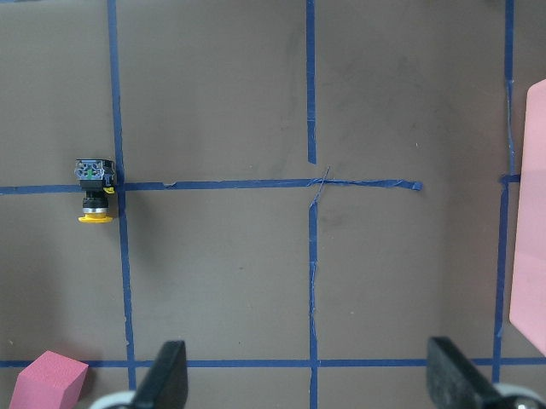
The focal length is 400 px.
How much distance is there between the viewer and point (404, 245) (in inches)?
19.57

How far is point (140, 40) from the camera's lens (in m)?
0.48

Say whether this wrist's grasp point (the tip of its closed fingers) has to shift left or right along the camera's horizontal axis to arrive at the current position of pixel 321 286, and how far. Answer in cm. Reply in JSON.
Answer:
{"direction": "right", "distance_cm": 4.8}

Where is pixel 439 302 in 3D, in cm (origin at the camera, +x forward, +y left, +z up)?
(50.3, -21.1, -12.4)

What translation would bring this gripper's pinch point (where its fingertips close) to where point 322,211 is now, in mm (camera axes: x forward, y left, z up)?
(336, -49, 50)

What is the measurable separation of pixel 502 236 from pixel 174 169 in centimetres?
41.7

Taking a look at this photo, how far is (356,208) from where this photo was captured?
494 mm

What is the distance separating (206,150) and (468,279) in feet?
1.21

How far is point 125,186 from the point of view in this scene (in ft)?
1.65

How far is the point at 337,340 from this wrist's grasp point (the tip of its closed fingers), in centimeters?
37.9

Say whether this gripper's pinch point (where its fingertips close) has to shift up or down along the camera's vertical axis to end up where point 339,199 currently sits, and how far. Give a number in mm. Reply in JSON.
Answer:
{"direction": "up", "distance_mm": 65}

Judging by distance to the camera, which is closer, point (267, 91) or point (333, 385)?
point (267, 91)

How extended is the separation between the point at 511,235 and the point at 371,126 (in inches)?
8.71

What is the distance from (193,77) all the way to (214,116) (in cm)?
5.4

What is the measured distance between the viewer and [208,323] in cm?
51.8

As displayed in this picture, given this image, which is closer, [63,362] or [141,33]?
[141,33]

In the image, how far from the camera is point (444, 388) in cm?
13.0

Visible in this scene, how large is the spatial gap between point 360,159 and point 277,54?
0.534 feet

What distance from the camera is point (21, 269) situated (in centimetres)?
51.9

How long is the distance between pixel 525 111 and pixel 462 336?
0.29 metres

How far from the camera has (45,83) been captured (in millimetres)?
492

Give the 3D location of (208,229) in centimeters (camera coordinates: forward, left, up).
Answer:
(50.4, 8.3, -3.0)

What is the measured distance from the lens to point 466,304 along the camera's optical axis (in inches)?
19.76

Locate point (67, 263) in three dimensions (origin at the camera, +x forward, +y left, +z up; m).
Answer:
(0.516, 0.269, -0.076)

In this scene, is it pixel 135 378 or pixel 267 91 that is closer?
pixel 267 91
